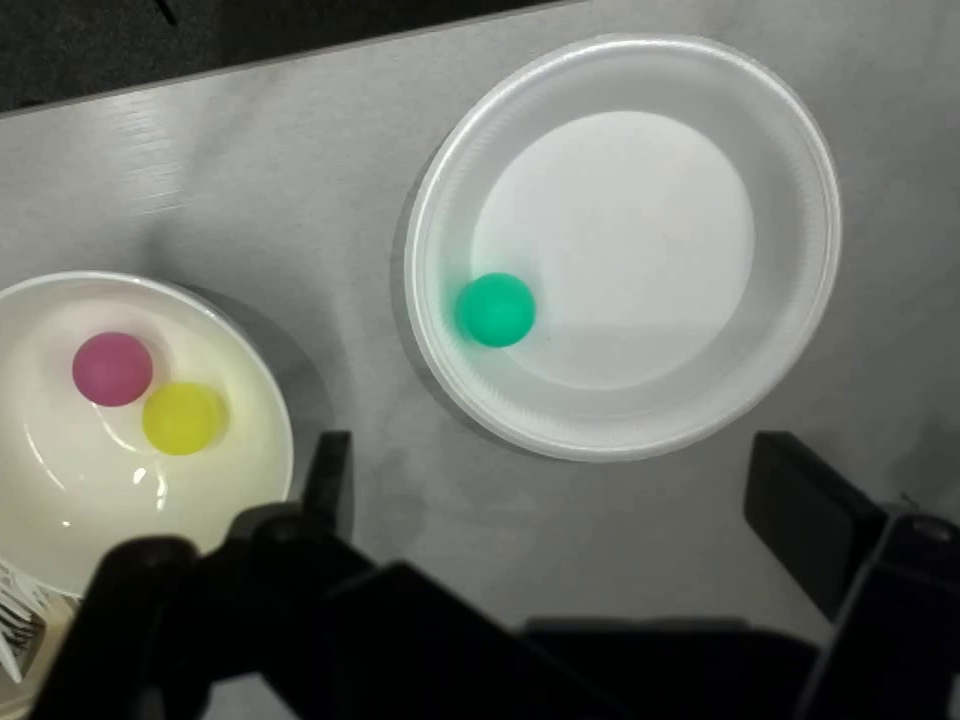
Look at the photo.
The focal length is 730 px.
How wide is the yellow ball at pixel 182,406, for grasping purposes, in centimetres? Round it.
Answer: 4 centimetres
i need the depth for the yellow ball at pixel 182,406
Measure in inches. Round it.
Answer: 15 inches.
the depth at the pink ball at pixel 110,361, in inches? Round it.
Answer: About 15 inches.
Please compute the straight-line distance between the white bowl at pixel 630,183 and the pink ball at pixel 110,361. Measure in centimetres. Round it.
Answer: About 29 centimetres.
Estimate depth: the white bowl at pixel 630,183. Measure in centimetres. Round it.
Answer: Around 39 centimetres.
